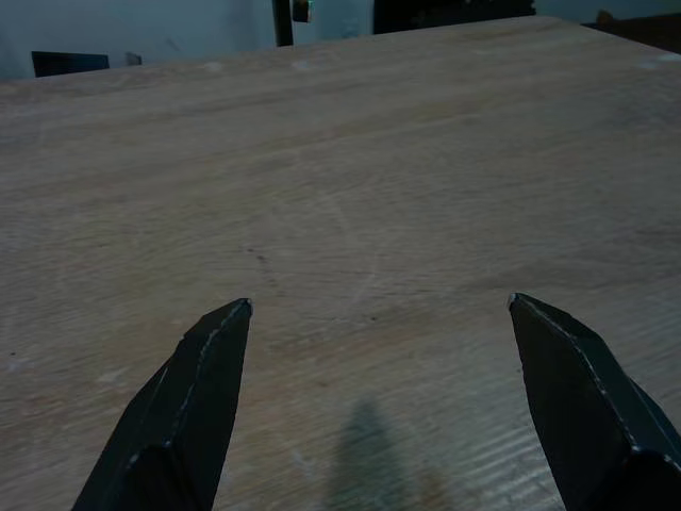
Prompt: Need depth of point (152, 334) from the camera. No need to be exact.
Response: ~7 inches.

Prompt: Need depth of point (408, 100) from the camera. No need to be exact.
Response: ~15 inches.

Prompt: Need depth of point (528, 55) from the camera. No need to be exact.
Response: ~18 inches.

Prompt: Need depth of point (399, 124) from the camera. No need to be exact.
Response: ~13 inches.

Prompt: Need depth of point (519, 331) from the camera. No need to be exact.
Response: ~4 inches.

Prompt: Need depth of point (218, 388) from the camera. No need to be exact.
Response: ~3 inches.

